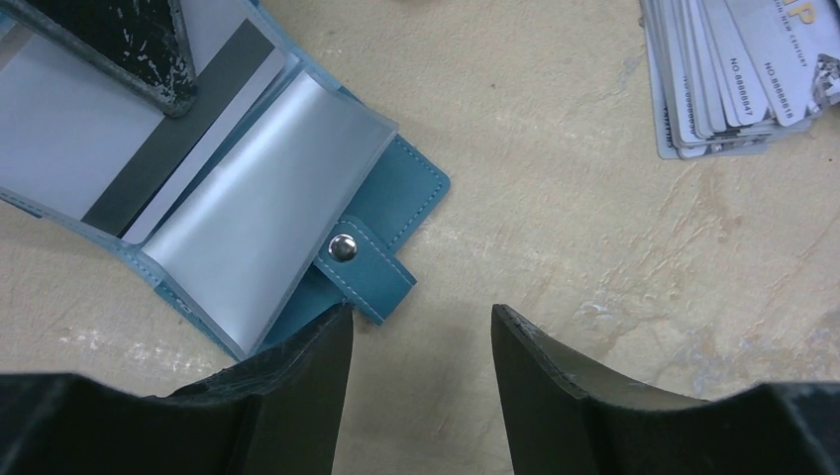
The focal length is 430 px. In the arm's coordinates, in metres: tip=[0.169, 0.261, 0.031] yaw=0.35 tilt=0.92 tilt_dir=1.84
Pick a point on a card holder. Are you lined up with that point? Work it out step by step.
Card holder: at (397, 186)
Where the gripper would land if lowered straight down: (417, 315)
Error right in the image: about -0.007 m
Error up in the image: about 0.050 m
Image right, in the arm's axes = (cos(yaw), sin(yaw)) = (cos(0.35), sin(0.35)) = (0.939, 0.343)
Image up, in the arm's axes = (-sin(yaw), cos(yaw)) = (-0.343, 0.939)
Move = error right * image right + error up * image up = -0.007 * (0.939, 0.343) + 0.050 * (-0.343, 0.939) = (-0.024, 0.045) m
New position = tip + move = (0.169, 0.261) + (-0.024, 0.045) = (0.145, 0.306) m
Length of the move = sqrt((-0.024)^2 + 0.045^2) = 0.051 m
Lined up (within 0.02 m)? 0.051 >= 0.02, so no
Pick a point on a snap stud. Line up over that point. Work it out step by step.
Snap stud: at (343, 248)
Where the gripper would land if lowered straight down: (417, 315)
Error right in the image: about -0.027 m
Error up in the image: about 0.024 m
Image right, in the arm's axes = (cos(yaw), sin(yaw)) = (cos(0.35), sin(0.35)) = (0.939, 0.343)
Image up, in the arm's axes = (-sin(yaw), cos(yaw)) = (-0.343, 0.939)
Move = error right * image right + error up * image up = -0.027 * (0.939, 0.343) + 0.024 * (-0.343, 0.939) = (-0.034, 0.013) m
New position = tip + move = (0.169, 0.261) + (-0.034, 0.013) = (0.135, 0.274) m
Length of the move = sqrt((-0.034)^2 + 0.013^2) = 0.036 m
Lined up before moving (within 0.02 m)? 0.036 >= 0.02, so no
